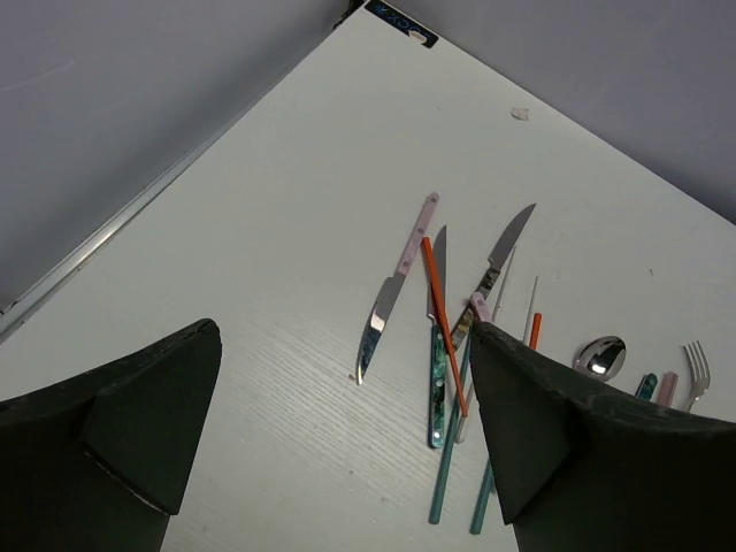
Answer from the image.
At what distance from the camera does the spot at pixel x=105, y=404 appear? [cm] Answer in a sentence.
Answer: From the lens, the spot at pixel x=105, y=404 is about 8.4cm away.
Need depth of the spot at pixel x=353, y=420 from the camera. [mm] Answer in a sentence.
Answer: The spot at pixel x=353, y=420 has a depth from the camera of 394mm.
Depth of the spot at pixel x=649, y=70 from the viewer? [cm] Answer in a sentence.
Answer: The camera is separated from the spot at pixel x=649, y=70 by 54.5cm.
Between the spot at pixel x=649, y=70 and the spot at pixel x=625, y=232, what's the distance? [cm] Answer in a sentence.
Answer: The spot at pixel x=625, y=232 lies at a distance from the spot at pixel x=649, y=70 of about 19.8cm.
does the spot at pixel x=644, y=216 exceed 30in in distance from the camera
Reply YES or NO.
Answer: NO
